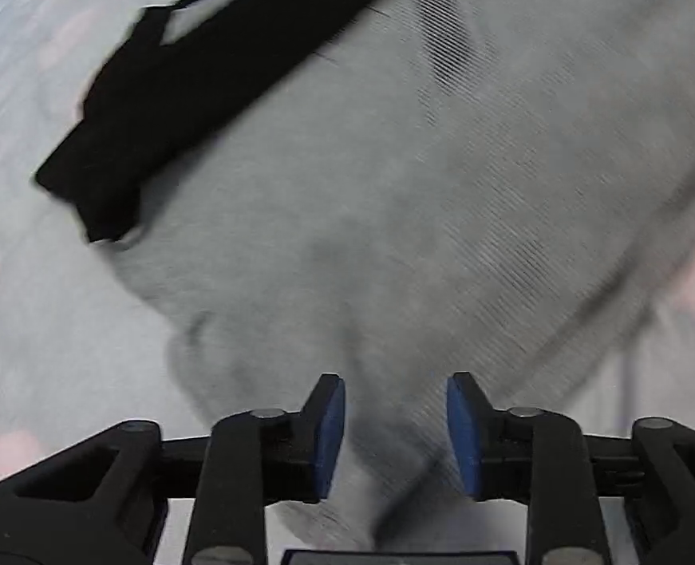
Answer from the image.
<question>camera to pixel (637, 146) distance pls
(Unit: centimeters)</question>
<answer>Approx. 20.3 cm.</answer>
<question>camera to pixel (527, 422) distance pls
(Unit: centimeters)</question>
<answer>Approx. 10.0 cm.</answer>
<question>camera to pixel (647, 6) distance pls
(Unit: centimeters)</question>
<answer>Approx. 22.7 cm.</answer>
